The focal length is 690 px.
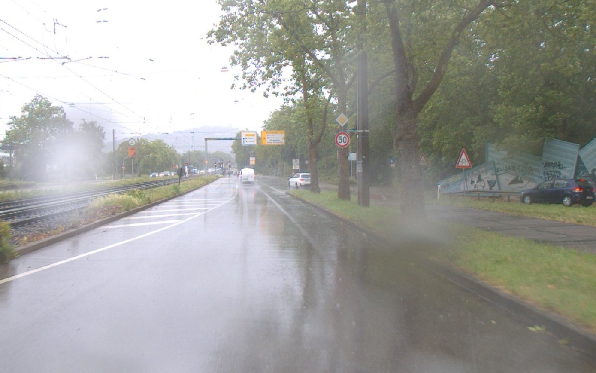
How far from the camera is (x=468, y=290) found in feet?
32.1

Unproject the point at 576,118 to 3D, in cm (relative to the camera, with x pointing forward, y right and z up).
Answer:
(4435, 1753, 407)

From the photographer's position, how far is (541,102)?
143 feet

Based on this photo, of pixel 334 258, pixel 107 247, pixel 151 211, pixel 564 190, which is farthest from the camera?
pixel 564 190

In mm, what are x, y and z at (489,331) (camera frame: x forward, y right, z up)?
(7030, 1912, -1380)

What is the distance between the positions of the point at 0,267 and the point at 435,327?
23.3ft

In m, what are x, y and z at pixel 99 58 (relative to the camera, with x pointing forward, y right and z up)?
(27.39, -7.94, 4.89)

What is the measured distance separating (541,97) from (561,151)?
3473 millimetres

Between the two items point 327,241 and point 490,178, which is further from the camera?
point 490,178

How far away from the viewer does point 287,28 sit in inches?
1230

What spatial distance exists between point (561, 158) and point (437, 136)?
997 centimetres

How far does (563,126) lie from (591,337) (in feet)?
153

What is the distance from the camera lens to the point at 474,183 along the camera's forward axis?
48.2 m

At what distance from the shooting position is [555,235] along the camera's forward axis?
17.8m

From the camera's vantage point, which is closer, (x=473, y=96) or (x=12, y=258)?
(x=12, y=258)

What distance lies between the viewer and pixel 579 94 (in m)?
47.2

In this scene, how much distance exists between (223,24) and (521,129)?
857 inches

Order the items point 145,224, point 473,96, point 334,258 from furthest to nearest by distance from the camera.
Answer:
point 473,96
point 334,258
point 145,224

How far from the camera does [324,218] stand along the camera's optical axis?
2821 cm

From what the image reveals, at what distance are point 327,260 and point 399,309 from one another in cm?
956

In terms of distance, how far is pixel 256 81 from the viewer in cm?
4218

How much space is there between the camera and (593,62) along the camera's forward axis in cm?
4112

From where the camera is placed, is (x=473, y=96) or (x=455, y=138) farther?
(x=473, y=96)
